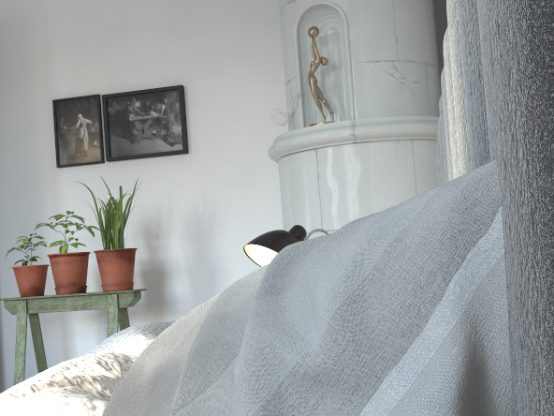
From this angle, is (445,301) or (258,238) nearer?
(445,301)

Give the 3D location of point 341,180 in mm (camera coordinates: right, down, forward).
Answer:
(235, -101, 3081)

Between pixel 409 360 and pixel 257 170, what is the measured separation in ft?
11.7

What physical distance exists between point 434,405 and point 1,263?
4057 mm

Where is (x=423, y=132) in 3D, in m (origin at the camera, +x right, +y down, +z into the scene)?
(0.53, -0.27, 3.08)

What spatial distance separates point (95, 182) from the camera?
4.08 metres

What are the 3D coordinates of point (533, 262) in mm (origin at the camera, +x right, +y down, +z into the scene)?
(89, 19, 294)

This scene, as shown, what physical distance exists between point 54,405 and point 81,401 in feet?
0.08

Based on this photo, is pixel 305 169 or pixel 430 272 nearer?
pixel 430 272

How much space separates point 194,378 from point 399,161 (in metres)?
2.69

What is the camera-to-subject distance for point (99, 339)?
4028 millimetres

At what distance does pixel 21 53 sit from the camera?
4189mm

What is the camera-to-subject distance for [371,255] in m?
0.39

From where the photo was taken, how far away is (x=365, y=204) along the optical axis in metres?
3.05

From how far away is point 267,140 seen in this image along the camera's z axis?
393 cm

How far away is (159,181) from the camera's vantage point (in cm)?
402

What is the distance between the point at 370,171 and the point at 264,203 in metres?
0.96

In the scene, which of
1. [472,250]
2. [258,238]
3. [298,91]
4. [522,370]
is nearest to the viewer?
[522,370]

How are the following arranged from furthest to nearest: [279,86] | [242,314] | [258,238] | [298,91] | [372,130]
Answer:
[279,86], [298,91], [372,130], [258,238], [242,314]

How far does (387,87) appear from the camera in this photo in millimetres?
3143

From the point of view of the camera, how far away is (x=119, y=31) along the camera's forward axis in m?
4.10

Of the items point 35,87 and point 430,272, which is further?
point 35,87

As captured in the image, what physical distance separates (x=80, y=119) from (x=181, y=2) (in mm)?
757
